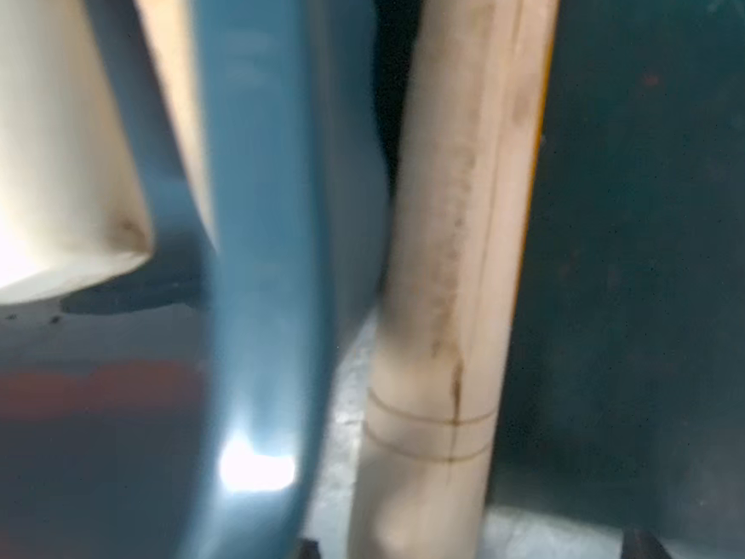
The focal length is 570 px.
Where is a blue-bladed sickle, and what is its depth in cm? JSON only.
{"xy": [458, 187], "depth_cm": 8.9}
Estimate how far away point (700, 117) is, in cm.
10.5
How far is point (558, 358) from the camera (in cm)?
11.5
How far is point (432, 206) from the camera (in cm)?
8.9
